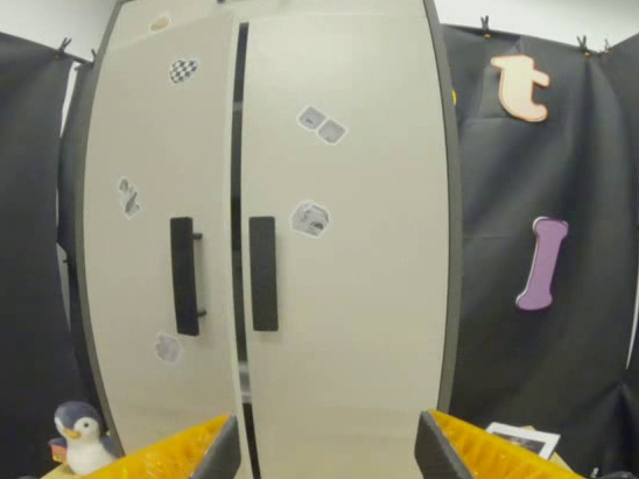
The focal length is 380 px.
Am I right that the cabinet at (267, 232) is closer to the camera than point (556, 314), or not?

Yes

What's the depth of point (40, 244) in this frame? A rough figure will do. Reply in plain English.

Around 37 in.

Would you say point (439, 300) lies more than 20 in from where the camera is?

No

